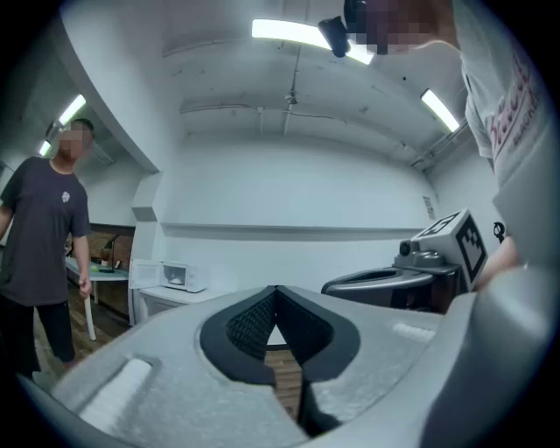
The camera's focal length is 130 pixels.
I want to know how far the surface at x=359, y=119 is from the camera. The depth is 1.803 m.
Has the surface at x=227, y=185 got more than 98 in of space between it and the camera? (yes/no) No.
